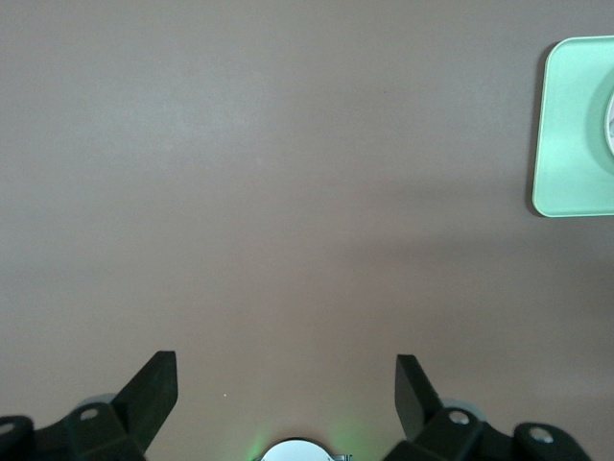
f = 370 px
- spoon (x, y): Not found
- range the point at column 511, row 24 to the tray at column 576, row 134: 19.7 centimeters
